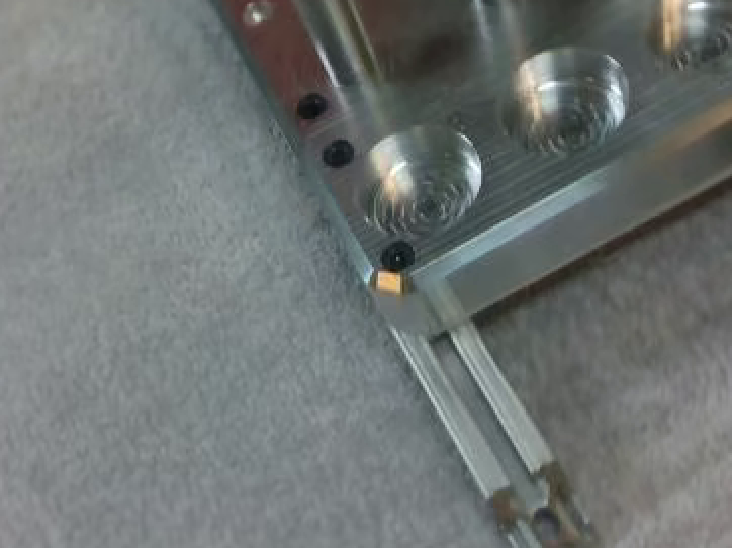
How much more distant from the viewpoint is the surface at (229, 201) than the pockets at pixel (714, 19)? 8.3 centimeters.
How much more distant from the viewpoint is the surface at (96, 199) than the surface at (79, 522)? 6.7 centimeters.
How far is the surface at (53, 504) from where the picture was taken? 43.1 centimeters.
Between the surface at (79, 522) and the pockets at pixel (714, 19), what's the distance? 26.8 centimeters.
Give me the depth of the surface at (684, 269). 41.0 centimeters.
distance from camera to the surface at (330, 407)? 42.1 centimeters.
